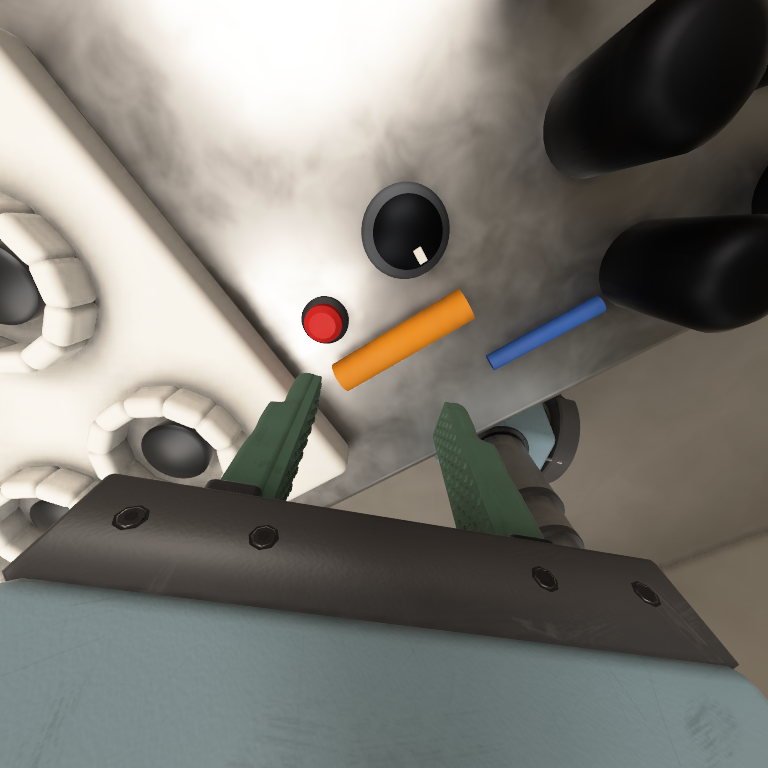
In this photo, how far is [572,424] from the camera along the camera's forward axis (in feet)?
3.52

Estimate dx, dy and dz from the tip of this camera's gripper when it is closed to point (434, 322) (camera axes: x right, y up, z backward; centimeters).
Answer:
(5.4, 7.4, -18.6)

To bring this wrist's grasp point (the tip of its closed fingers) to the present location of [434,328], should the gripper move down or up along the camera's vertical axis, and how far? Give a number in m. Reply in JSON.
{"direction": "up", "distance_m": 0.068}

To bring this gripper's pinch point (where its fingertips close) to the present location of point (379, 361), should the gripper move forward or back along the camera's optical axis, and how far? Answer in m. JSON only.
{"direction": "forward", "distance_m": 0.203}

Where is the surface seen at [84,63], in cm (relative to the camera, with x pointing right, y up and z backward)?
(-25.1, 26.9, -27.6)

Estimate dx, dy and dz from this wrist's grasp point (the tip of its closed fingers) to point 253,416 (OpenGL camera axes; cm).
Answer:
(-14.0, -2.5, -20.7)

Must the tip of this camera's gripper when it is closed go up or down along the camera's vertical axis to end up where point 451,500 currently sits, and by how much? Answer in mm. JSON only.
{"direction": "down", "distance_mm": 31}

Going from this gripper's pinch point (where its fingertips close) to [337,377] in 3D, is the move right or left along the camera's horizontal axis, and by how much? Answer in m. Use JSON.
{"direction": "left", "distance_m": 0.049}

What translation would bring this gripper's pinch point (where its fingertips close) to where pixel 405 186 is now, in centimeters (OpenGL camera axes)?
(2.2, 19.6, -15.7)

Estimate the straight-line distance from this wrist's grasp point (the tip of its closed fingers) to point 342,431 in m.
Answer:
0.29

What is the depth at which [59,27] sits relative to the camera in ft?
0.88

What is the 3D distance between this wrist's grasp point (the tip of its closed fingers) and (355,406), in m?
0.27

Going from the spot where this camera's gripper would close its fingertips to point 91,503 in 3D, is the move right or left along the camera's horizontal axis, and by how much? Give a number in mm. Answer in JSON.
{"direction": "left", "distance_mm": 45}

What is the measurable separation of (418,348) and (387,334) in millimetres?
37

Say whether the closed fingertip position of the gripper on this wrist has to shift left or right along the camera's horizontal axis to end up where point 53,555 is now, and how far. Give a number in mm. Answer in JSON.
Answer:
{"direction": "left", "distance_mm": 43}

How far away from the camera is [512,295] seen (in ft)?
1.19

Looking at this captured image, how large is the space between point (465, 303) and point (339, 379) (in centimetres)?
15.5

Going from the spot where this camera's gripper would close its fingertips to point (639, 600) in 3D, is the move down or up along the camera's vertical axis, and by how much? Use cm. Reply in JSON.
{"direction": "down", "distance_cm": 2.9}

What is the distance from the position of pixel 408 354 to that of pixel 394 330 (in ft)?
0.10

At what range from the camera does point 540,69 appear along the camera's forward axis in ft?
0.93
